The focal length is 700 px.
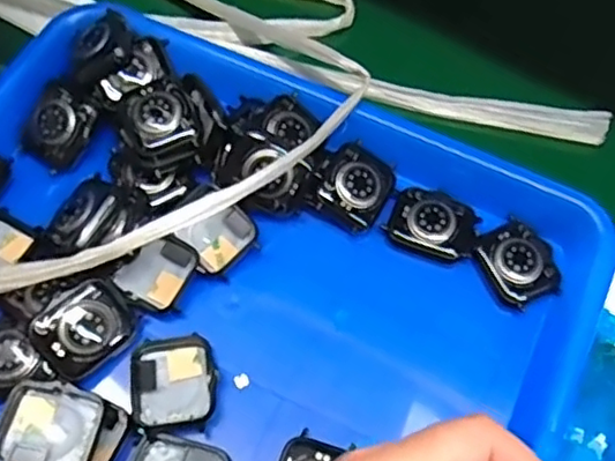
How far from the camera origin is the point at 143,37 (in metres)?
0.39

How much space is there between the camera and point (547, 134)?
0.41 m

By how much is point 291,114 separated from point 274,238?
66 millimetres

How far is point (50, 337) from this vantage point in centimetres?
32.5

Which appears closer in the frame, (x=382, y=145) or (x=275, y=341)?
(x=275, y=341)

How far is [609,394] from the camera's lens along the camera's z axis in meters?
0.34

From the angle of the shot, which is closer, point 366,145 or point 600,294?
point 600,294

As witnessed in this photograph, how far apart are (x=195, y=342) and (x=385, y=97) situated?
177 mm

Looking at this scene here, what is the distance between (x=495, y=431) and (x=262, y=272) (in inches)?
6.34

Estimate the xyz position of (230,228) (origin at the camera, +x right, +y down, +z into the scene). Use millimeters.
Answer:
(-40, -1, 366)

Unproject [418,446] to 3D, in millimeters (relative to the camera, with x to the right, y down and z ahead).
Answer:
(35, 69, 221)

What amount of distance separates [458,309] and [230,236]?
12.3 centimetres

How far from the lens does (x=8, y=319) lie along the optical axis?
1.138 ft

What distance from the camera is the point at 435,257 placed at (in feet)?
1.19

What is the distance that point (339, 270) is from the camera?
0.36 meters

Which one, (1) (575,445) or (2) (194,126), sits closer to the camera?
(1) (575,445)

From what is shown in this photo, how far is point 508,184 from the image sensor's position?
1.229 ft

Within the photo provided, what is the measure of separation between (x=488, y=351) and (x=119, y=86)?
0.24 m

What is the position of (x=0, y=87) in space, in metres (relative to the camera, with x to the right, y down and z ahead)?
(-0.162, -0.076, 0.383)

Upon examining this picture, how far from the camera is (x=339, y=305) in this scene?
13.86 inches

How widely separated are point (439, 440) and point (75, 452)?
17.3 centimetres
